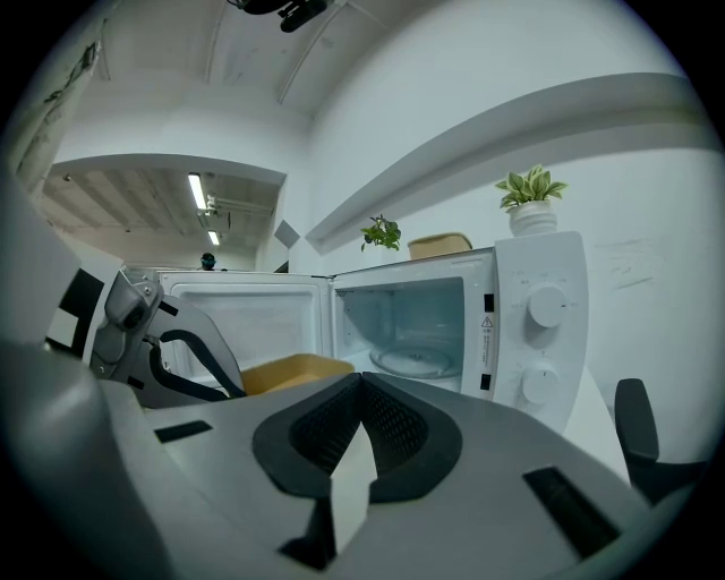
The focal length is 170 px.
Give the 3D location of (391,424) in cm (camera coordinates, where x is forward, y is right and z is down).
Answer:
(7.0, 1.4, 6.6)

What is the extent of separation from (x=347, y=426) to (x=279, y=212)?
1755mm

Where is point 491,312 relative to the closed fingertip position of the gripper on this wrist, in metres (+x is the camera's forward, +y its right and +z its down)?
(0.073, 0.166, -0.024)

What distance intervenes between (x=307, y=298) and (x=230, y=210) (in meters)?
3.902

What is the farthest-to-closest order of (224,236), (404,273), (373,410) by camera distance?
(224,236), (404,273), (373,410)

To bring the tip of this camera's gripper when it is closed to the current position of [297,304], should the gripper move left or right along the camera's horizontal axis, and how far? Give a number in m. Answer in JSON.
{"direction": "left", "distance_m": 0.134}

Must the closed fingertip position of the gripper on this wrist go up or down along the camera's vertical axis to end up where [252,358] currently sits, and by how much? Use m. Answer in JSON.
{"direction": "down", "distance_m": 0.090}

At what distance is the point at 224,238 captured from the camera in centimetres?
397.4

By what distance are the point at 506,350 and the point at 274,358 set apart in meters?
0.395

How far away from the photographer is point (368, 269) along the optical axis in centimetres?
32.4

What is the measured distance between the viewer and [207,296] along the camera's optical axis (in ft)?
0.825

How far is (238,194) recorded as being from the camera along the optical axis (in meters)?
2.671

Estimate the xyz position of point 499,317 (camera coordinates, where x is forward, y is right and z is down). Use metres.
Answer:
(0.153, 0.147, 0.031)

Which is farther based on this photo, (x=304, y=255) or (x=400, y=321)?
(x=304, y=255)

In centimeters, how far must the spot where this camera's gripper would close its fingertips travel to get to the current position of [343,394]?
2.7

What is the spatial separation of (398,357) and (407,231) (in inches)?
21.95

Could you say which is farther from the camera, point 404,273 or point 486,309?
point 404,273

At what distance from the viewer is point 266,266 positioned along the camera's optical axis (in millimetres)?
3299

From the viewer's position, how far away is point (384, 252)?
0.408m

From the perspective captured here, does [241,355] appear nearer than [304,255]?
Yes

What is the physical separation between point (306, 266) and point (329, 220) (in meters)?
0.463

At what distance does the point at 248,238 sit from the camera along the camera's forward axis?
4207mm

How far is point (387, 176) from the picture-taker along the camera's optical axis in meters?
0.658

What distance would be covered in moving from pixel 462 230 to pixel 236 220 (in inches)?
183.58

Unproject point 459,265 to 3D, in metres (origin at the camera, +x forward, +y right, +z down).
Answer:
(0.210, 0.131, -0.031)

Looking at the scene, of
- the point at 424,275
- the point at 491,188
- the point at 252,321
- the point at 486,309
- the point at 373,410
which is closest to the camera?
the point at 373,410

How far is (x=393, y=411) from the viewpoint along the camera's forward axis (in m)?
0.069
